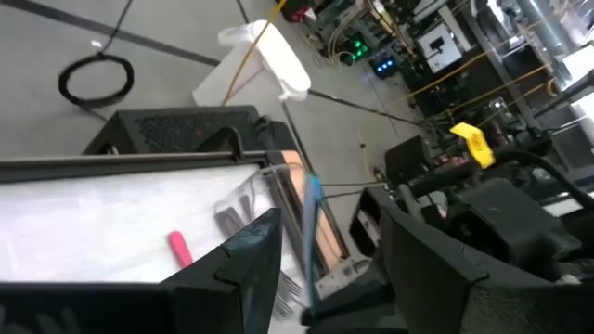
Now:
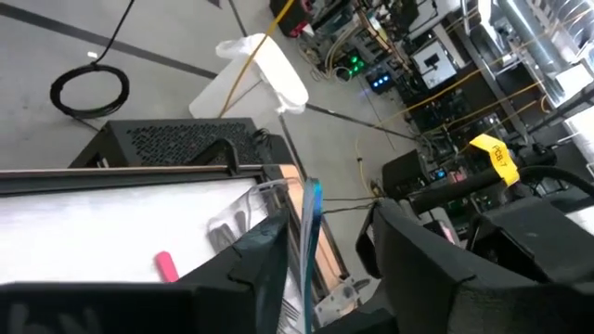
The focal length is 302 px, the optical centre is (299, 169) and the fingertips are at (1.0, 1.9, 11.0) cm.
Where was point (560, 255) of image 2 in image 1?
[517, 224]
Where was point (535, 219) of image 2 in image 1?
[498, 196]
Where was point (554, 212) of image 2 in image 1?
[513, 190]
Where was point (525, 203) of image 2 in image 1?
[490, 183]
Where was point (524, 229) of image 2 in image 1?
[488, 205]
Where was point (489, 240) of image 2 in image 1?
[461, 216]
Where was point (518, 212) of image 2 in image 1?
[483, 191]
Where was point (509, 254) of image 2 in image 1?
[479, 228]
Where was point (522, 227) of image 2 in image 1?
[486, 203]
